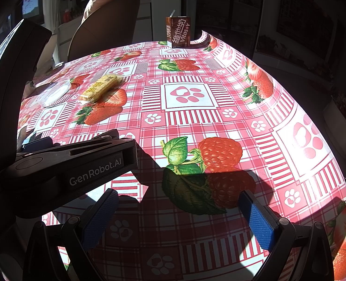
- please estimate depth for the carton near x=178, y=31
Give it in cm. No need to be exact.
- Approximately 27 cm.
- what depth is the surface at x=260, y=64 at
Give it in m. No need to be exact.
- The camera is 2.18 m from the surface at x=260, y=64.
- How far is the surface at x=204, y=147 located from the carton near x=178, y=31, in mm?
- Roughly 314 mm in a straight line.
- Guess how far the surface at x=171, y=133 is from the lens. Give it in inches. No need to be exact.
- Depth: 5 in.
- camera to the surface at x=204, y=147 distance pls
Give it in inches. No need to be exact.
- The depth is 4 in.
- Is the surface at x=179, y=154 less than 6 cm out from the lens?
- no
